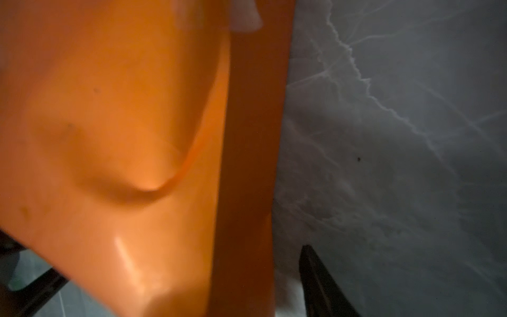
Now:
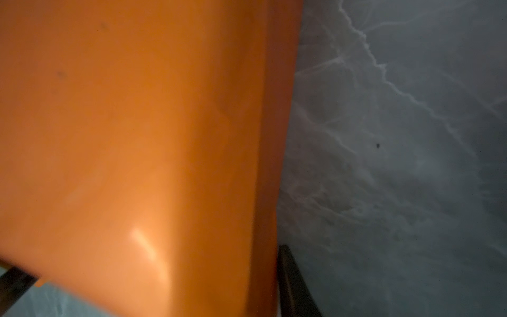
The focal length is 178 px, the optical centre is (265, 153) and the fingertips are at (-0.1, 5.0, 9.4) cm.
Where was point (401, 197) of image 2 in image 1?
[379, 210]
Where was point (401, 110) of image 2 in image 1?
[383, 125]
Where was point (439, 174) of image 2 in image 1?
[417, 190]
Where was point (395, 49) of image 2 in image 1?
[380, 63]
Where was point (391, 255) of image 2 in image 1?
[367, 263]
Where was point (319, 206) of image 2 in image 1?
[302, 212]
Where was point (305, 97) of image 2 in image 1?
[293, 109]
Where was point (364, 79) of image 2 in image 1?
[348, 93]
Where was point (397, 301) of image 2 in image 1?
[370, 305]
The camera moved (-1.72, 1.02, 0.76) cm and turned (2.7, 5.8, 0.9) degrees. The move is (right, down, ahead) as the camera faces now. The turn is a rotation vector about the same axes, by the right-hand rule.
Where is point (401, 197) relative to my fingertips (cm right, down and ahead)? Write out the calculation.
In image 1: (379, 210)
Lens distortion: small
Corrected for the turn = (379, 210) rotated by (-2.7, -5.8, -0.9) degrees = (357, 214)
Disparity in x = 357 - 401 = -44 px
Pixels from centre = 357 - 265 = 92 px
Depth = (focal length * move right - pixels from centre * move ahead) / disparity = (178 * (-1.72) - 92 * 0.76) / (-44) = (-306.16 - 69.92) / (-44) = -376.08 / (-44) = 8.5 cm
Right of the camera = (x - centre x) * depth / focal length = (401 - 265) * 8.5 / 178 = 6.5 cm
Down from the camera = (y - centre y) * depth / focal length = (197 - 153) * 8.5 / 178 = 2.1 cm
Offset = (right, down, depth) - fingertips = (6.5, 2.1, 8.5) - (-0.1, 5.0, 9.4) = (6.6, -2.9, -0.9) cm
Would the fingertips close on that exact spot? no
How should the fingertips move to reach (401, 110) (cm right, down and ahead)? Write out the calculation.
In image 1: (383, 125)
Lens distortion: small
Corrected for the turn = (383, 125) rotated by (-2.7, -5.8, -0.9) degrees = (358, 133)
Disparity in x = 358 - 401 = -43 px
Pixels from centre = 358 - 265 = 93 px
Depth = (focal length * move right - pixels from centre * move ahead) / disparity = (178 * (-1.72) - 93 * 0.76) / (-43) = (-306.16 - 70.68) / (-43) = -376.84 / (-43) = 8.8 cm
Right of the camera = (x - centre x) * depth / focal length = (401 - 265) * 8.8 / 178 = 6.7 cm
Down from the camera = (y - centre y) * depth / focal length = (110 - 153) * 8.8 / 178 = -2.1 cm
Offset = (right, down, depth) - fingertips = (6.7, -2.1, 8.8) - (-0.1, 5.0, 9.4) = (6.8, -7.1, -0.6) cm
Would the fingertips close on that exact spot? no
